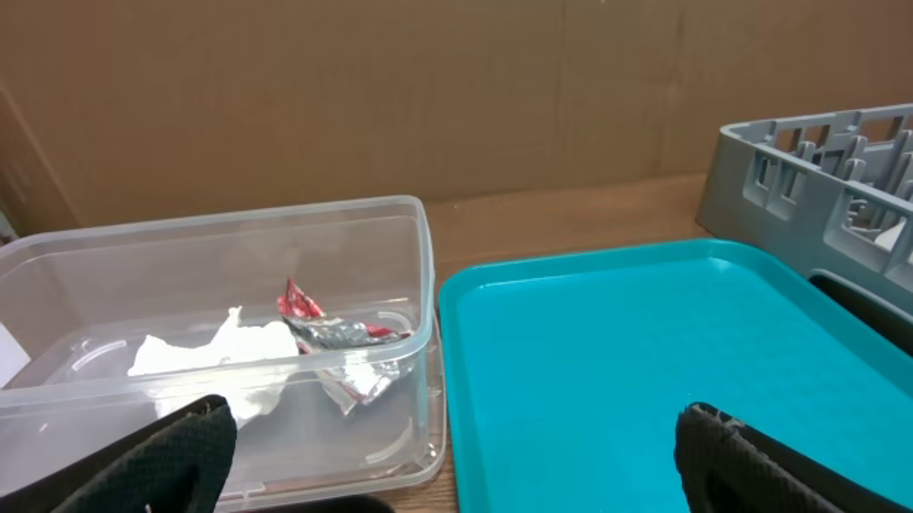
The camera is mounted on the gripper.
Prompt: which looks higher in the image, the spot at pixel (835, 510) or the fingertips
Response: The fingertips.

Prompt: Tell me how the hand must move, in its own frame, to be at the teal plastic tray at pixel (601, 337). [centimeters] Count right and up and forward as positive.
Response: +11.2, -14.2, +22.6

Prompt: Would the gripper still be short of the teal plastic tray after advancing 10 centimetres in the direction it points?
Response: Yes.

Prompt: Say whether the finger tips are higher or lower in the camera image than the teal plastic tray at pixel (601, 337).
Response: Lower.

